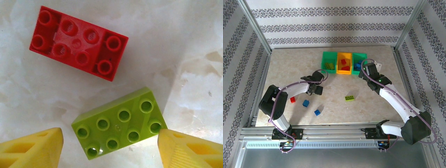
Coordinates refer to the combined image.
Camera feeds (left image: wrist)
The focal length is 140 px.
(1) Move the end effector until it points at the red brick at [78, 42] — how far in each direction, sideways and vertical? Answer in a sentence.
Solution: Pointing the fingers straight at the red brick at [78, 42] calls for a shift of 0.8 in to the left and 2.3 in up.
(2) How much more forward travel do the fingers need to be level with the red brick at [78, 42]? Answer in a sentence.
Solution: Along the gripper's pointing direction, the red brick at [78, 42] lies ahead of the fingertips by 1.0 in.
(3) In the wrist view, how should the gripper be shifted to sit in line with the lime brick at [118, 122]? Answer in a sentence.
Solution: You point straight at the lime brick at [118, 122] after moving 0.2 in to the right and 0.2 in up.
